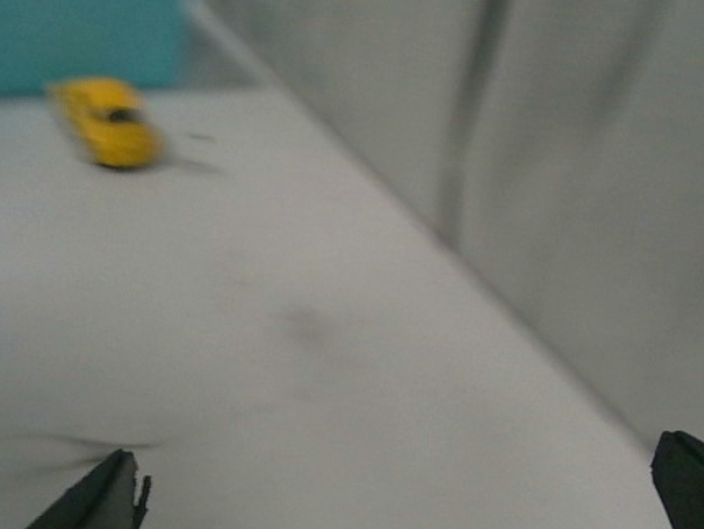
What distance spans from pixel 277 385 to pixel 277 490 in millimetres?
60

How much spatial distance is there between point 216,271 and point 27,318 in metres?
0.106

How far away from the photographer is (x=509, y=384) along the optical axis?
35.4 cm

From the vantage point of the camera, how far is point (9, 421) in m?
0.259

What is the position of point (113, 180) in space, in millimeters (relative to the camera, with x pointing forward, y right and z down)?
(422, -156, -54)

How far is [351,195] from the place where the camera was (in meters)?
0.482

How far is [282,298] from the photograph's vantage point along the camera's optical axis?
1.208 feet

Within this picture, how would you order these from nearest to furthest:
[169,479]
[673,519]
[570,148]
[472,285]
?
[673,519] → [169,479] → [570,148] → [472,285]

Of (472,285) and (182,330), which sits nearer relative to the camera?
(182,330)

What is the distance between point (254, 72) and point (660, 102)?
442mm

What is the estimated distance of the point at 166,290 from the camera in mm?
350

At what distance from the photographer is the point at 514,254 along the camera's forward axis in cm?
37.1

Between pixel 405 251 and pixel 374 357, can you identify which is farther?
pixel 405 251

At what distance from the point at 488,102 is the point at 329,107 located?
0.617 feet

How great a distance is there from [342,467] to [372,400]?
4.5cm

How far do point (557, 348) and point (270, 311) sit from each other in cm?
15.8

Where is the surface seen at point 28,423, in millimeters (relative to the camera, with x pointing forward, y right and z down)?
(260, -135, 66)

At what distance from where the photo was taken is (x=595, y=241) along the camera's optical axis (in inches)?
12.20

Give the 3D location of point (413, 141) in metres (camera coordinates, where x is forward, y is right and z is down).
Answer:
(0.425, 0.039, -0.078)

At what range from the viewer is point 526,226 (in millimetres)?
356

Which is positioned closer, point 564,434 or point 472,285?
point 564,434

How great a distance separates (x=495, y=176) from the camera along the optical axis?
0.366 metres

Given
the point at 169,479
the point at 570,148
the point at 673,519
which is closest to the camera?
the point at 673,519
